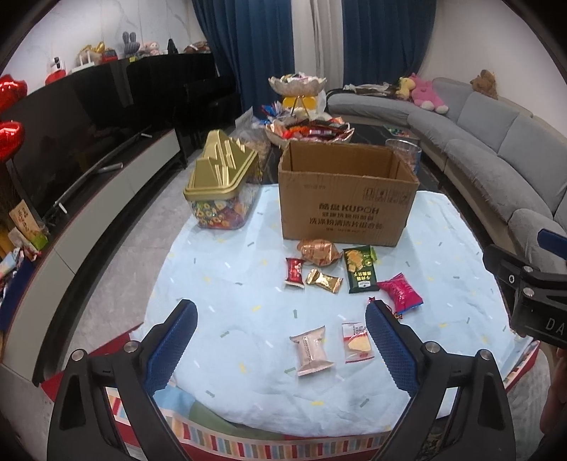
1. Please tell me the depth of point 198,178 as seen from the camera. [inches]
About 15.9 in.
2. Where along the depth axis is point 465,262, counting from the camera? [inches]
About 13.7 in.
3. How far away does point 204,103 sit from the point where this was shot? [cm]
About 164.8 cm.
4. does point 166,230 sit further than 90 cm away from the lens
Yes.
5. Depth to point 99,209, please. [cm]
About 87.5 cm.
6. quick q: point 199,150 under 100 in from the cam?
Yes.
